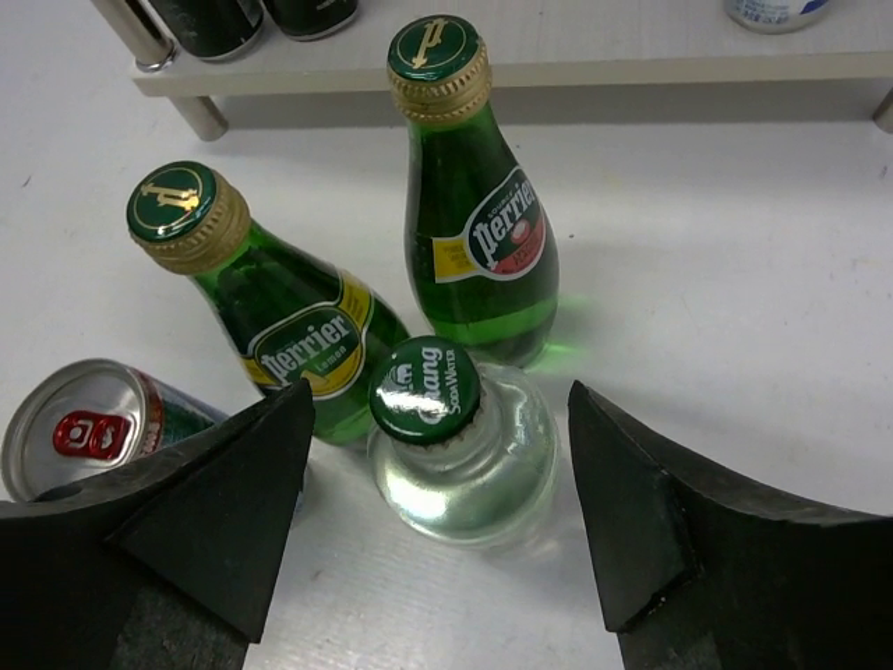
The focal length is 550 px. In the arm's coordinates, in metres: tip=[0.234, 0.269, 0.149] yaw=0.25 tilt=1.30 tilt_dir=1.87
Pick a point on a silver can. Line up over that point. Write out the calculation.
Silver can: pixel (77, 426)
Spot straight below the gripper: (438, 400)
Error right in the image ≈ -0.122 m
Error up in the image ≈ 0.000 m
Image right, in the arm's axes = (cos(yaw), sin(yaw)) = (cos(0.25), sin(0.25)) = (0.969, 0.247)
Image up, in the arm's axes = (-sin(yaw), cos(yaw)) = (-0.247, 0.969)
Move = error right × image right + error up × image up = -0.122 × (0.969, 0.247) + 0.000 × (-0.247, 0.969) = (-0.118, -0.030) m
New position = tip + move = (0.234, 0.269) + (-0.118, -0.030) = (0.116, 0.239) m
Distance to move = √((-0.118)² + (-0.030)²) = 0.122 m
Already lined up (within 0.02 m)? 0.122 ≥ 0.02, so no
